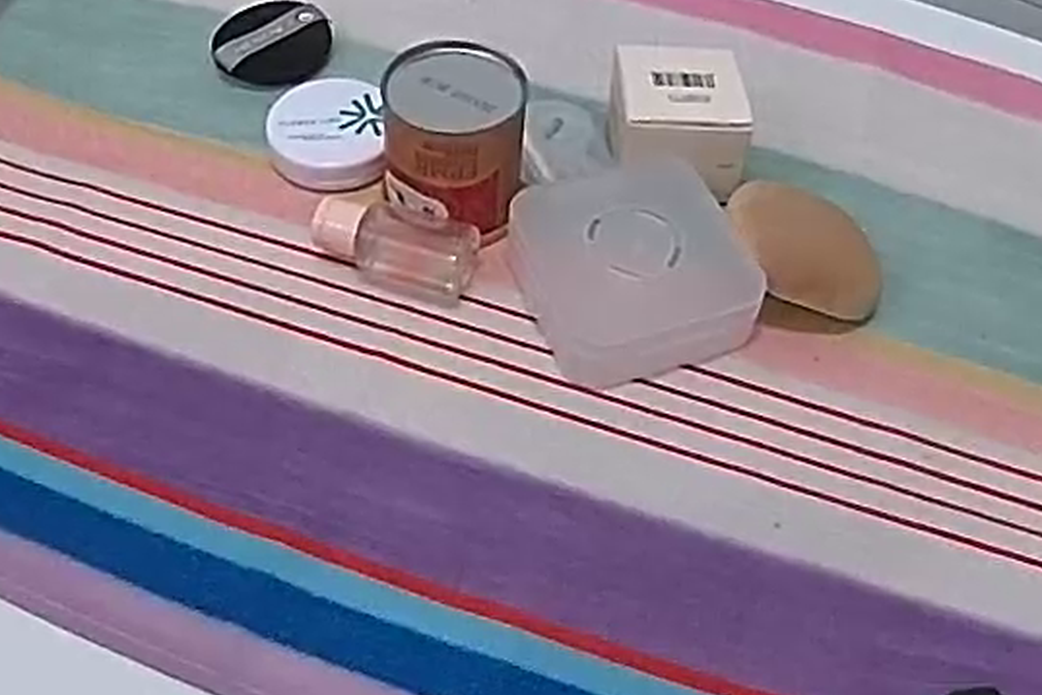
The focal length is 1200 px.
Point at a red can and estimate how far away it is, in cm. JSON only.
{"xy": [460, 105], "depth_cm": 43.4}
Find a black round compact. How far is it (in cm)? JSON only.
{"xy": [266, 45], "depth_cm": 52.7}
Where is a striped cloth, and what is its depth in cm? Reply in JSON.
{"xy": [61, 352], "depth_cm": 44.1}
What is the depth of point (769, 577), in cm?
37.9
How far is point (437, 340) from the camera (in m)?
0.443
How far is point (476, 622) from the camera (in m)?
0.373
